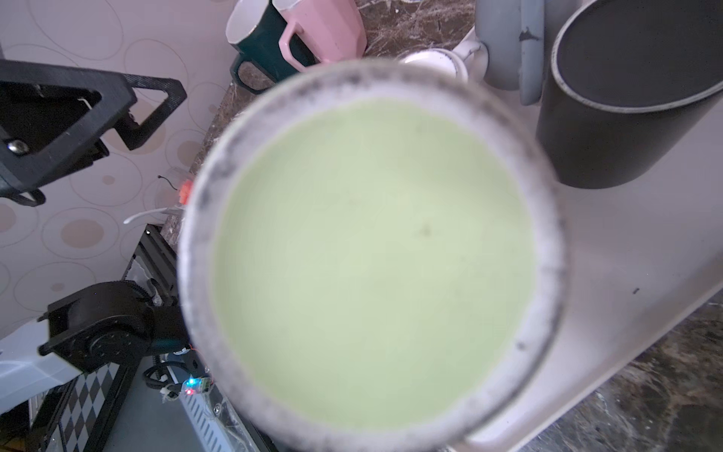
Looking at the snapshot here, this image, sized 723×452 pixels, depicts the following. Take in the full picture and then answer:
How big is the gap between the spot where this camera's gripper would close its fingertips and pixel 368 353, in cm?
4.5

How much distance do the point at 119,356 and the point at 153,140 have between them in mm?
417

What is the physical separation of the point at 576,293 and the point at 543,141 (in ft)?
0.365

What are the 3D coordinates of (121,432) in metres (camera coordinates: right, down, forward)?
(-0.409, 0.332, 0.428)

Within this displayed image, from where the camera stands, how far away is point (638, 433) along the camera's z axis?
161mm

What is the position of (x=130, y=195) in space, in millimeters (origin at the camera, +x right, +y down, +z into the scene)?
(-493, -57, 537)

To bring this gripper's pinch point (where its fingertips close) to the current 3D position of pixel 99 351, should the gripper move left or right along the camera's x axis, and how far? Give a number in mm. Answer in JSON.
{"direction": "left", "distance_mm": 300}

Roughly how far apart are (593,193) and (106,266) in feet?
2.703

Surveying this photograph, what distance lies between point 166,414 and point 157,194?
417 millimetres

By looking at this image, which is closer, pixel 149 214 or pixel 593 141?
pixel 593 141

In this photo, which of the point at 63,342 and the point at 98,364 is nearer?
the point at 63,342

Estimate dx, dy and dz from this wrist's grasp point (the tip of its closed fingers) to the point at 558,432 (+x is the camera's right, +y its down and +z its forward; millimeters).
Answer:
(140, 88, 84)

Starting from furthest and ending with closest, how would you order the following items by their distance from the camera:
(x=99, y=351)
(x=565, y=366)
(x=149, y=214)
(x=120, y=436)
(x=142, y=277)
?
(x=149, y=214) → (x=142, y=277) → (x=120, y=436) → (x=99, y=351) → (x=565, y=366)

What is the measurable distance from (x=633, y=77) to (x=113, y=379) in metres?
0.716

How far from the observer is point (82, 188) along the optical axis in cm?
47.9

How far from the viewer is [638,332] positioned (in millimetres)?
170

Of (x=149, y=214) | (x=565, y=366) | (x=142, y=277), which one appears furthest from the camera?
(x=149, y=214)

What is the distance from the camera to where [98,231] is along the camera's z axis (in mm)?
518

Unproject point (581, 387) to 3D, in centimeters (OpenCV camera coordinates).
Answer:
(15.5, 10.8, 17.8)

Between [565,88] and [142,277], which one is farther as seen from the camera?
[142,277]

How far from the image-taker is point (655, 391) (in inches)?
6.39

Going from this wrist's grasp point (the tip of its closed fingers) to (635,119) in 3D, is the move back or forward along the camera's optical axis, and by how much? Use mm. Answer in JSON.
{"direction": "forward", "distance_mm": 32}

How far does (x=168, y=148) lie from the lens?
22.00 inches

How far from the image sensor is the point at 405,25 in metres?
0.342

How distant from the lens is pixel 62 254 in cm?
48.9

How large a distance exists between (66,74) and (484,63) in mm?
282

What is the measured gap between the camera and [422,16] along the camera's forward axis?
0.331 metres
